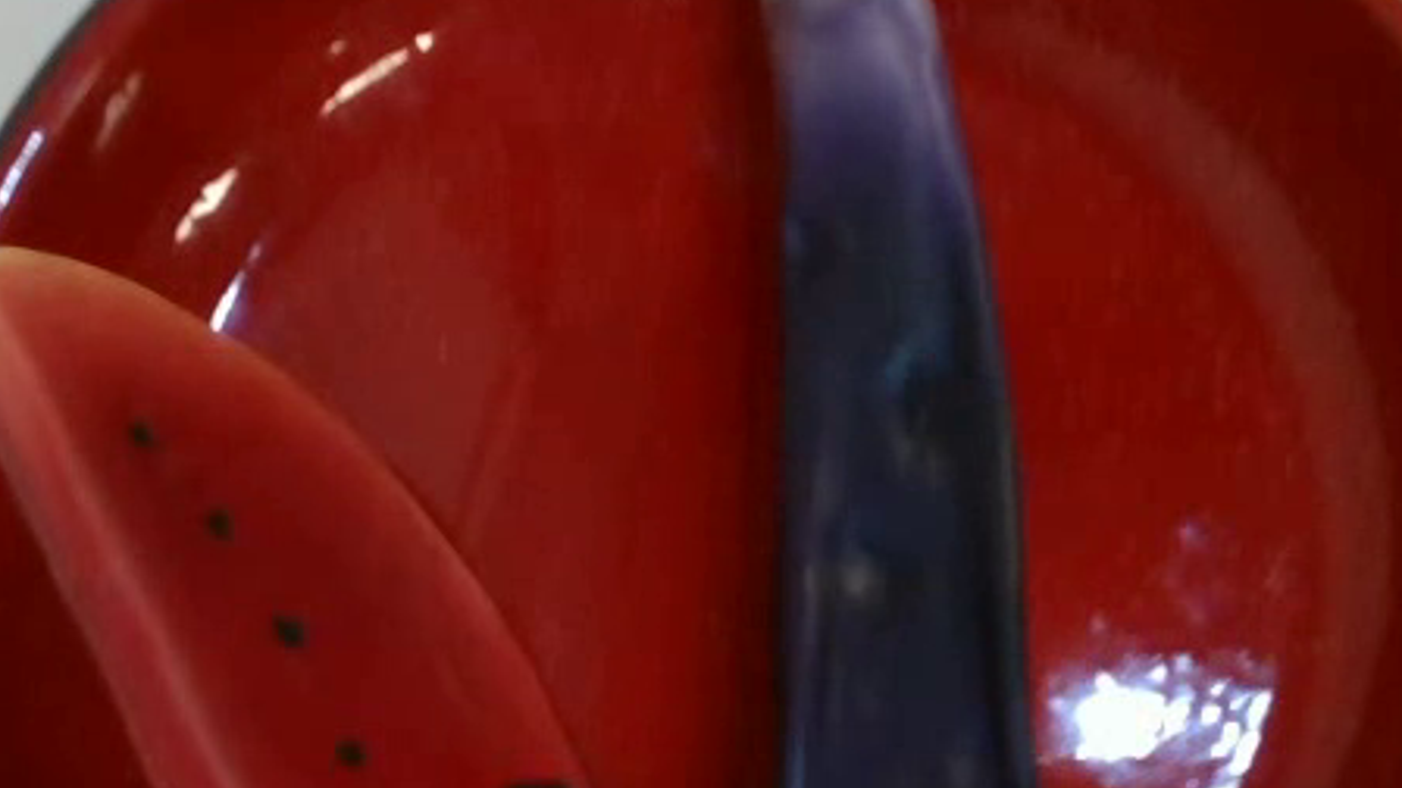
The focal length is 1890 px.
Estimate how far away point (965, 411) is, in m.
0.258
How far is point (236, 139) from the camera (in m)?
0.308
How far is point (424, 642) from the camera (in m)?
0.260
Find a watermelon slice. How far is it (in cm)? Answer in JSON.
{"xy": [233, 598], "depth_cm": 23.7}
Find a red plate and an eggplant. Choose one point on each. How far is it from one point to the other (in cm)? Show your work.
Red plate: pixel (1262, 379), depth ≈ 28.5 cm
Eggplant: pixel (887, 476), depth ≈ 25.6 cm
Gap across the image ≈ 6.2 cm
Depth gap = 28.5 - 25.6 = 2.9 cm
Distance = √(gap across the image² + depth gap²) = √(6.2² + 2.9²) = 6.8 cm
